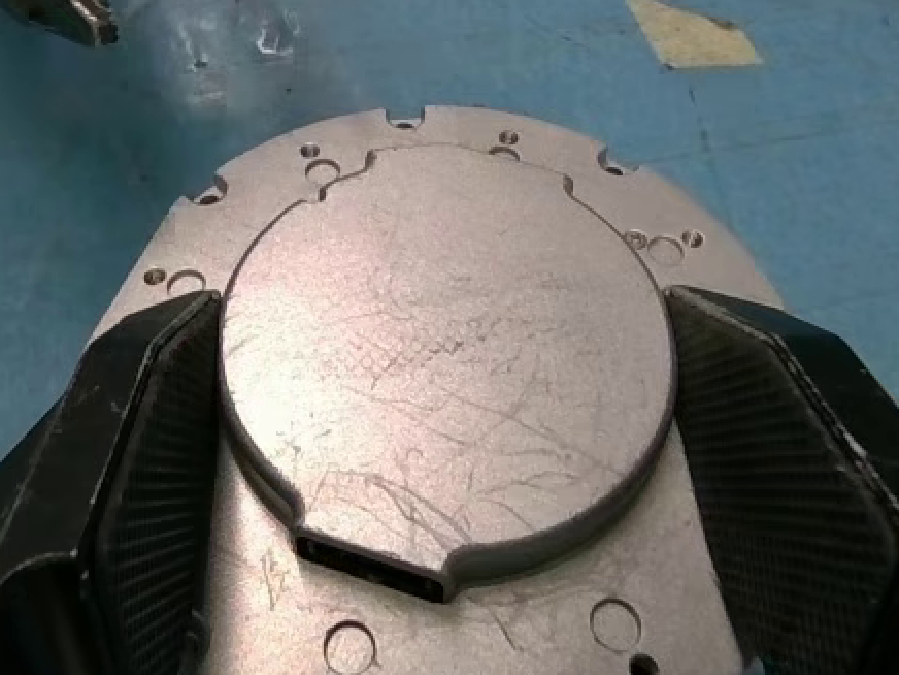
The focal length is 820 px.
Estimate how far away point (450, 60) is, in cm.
18.8
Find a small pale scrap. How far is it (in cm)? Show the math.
Position in the image: (685, 38)
Endpoints: (639, 26), (759, 62)
Size in pixels = √((759 - 639)² + (62 - 26)²) = 125 px
True size ≈ 2.8 cm
Distance = focal length × true size / size in pixels = 820 × 2.8 / 125 = 18.4 cm
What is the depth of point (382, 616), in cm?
8.1
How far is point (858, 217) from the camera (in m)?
0.162
